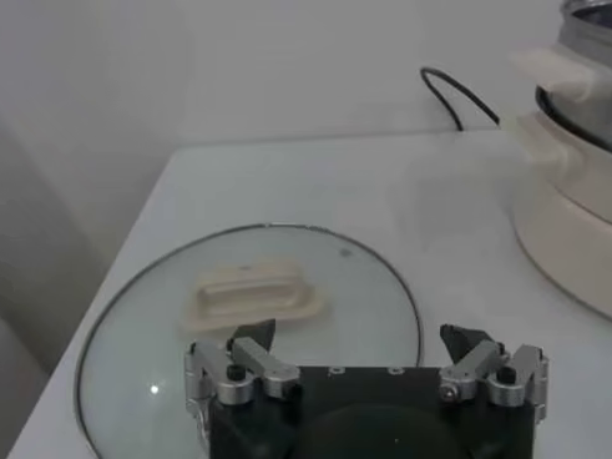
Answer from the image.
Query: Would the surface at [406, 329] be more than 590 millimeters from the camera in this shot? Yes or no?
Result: no
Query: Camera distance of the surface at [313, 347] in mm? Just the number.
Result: 340
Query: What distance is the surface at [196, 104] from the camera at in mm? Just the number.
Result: 621
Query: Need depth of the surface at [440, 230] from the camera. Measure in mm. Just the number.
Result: 457
